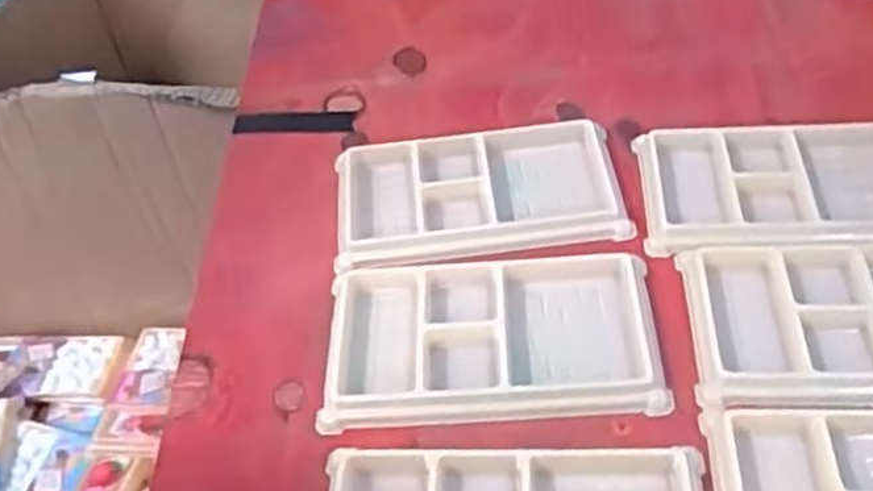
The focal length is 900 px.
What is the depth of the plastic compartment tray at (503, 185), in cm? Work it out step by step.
Edge pixels: (338, 209), (618, 179)
Real size ≈ 13.8 cm
Apparent size = √((618 − 338)² + (209 − 179)²) = 282 px
Distance = focal length × real size ÷ apparent size = 900 × 13.8 ÷ 282 = 44.0 cm
